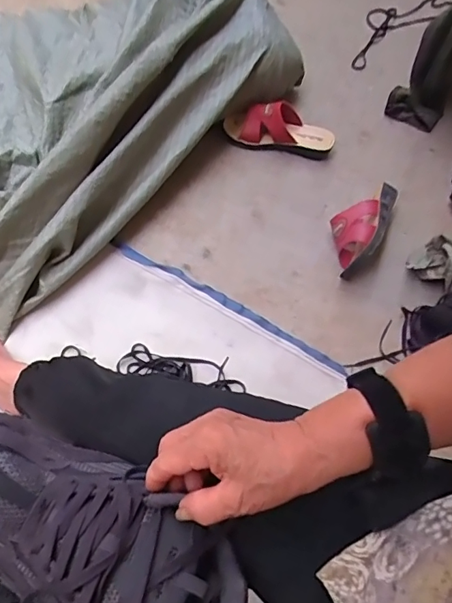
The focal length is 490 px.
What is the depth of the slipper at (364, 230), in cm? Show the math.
Edges: (385, 182), (342, 278)
True size parallel to the image plane ≈ 20.0 cm
Apparent size = √((385 - 342)² + (278 - 182)²) = 105 px
Distance = focal length · true size / apparent size = 490 · 20.0 / 105 = 93.3 cm
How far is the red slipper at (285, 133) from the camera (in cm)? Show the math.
Edges: (223, 119), (335, 138)
True size parallel to the image plane ≈ 24.1 cm
Apparent size = √((335 - 223)² + (138 - 119)²) = 114 px
Distance = focal length · true size / apparent size = 490 · 24.1 / 114 = 103.6 cm
